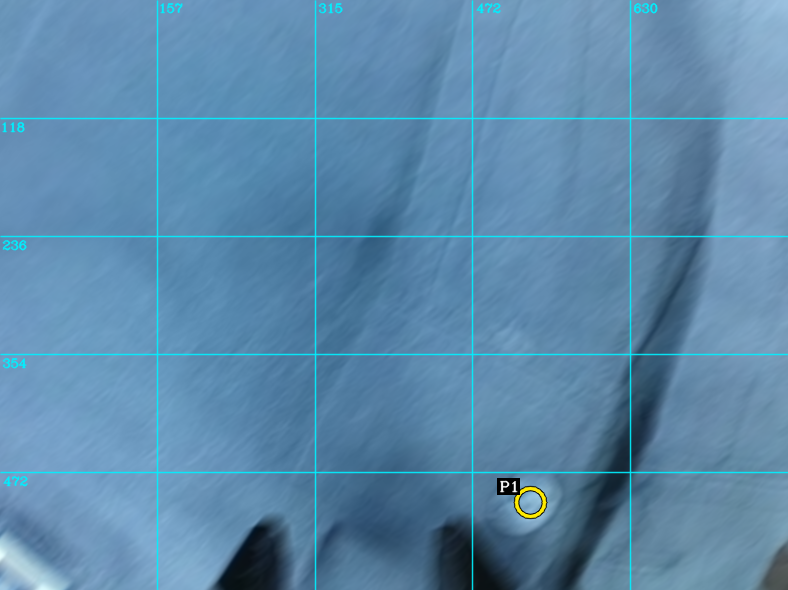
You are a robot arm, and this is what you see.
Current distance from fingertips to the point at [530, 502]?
around 4.4 centimeters
